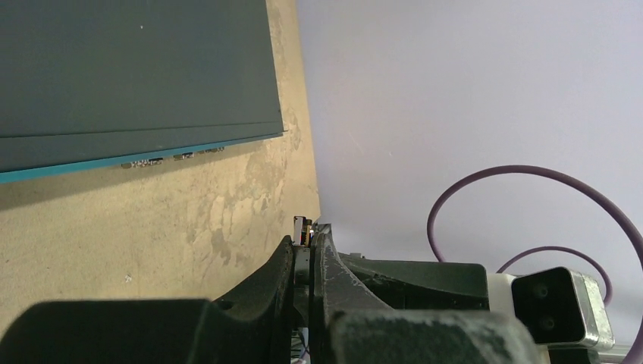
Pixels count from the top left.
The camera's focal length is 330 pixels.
Question: Determine the additional camera distance of the spot at (589, 108) over the spot at (162, 252). A rough figure will do.
Answer: The spot at (589, 108) is farther by 32 cm.

Question: Determine the additional camera distance of the spot at (464, 174) over the spot at (377, 265). A rough figure will do.
Answer: The spot at (464, 174) is farther by 51 cm.

Question: Determine the additional camera distance of the spot at (152, 102) over the spot at (343, 271). A rough figure will do.
Answer: The spot at (152, 102) is farther by 14 cm.

Question: What's the depth to the spot at (98, 283)? A rough figure will do.
Answer: It's roughly 23 cm from the lens.

Question: how far is the spot at (162, 252) from the spot at (152, 102) in real life
A rough figure will do.
Answer: About 13 cm apart.

